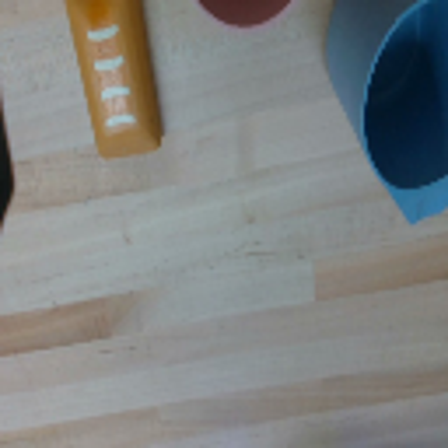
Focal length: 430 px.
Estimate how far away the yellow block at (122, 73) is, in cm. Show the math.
Actual size: about 4.7 cm
Edges: (84, 81), (153, 67)
Size in pixels = sqrt((153 - 84)^2 + (81 - 67)^2) = 70 px
Distance from the camera = focal length * actual size / size in pixels = 430 * 4.7 / 70 = 28.9 cm
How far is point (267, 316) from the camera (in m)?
0.40
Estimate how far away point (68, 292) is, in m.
0.38
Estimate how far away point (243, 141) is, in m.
0.34
